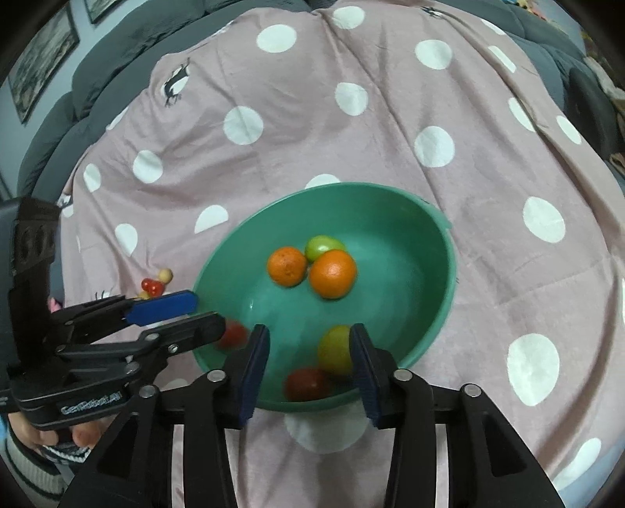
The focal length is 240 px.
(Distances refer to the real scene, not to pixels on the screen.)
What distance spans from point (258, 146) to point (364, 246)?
26.3 cm

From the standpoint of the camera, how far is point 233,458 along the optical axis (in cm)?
13.2

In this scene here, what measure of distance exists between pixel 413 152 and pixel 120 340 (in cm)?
57.1

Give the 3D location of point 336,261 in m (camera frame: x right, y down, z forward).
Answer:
(0.023, -0.005, 0.211)

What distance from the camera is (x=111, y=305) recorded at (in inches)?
5.06

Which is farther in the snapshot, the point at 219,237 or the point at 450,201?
the point at 219,237

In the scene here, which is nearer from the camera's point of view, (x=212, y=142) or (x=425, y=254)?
(x=425, y=254)

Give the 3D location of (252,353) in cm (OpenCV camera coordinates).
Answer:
(-2.4, 3.5, 9.3)

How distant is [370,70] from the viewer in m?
0.31

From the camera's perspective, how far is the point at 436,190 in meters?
0.29

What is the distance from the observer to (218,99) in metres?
0.31

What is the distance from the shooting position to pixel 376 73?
1.013 feet

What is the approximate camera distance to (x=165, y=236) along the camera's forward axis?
399mm

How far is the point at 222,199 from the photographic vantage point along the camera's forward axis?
0.41 metres

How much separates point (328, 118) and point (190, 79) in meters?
0.27

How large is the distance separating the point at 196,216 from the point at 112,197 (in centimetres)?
22.1

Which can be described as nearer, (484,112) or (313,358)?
(313,358)

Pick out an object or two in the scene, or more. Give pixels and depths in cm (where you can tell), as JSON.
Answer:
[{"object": "green fruit", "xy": [322, 246]}, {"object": "green bowl", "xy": [430, 235], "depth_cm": 16.6}, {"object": "yellow-green fruit", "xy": [336, 350], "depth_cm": 16.6}]
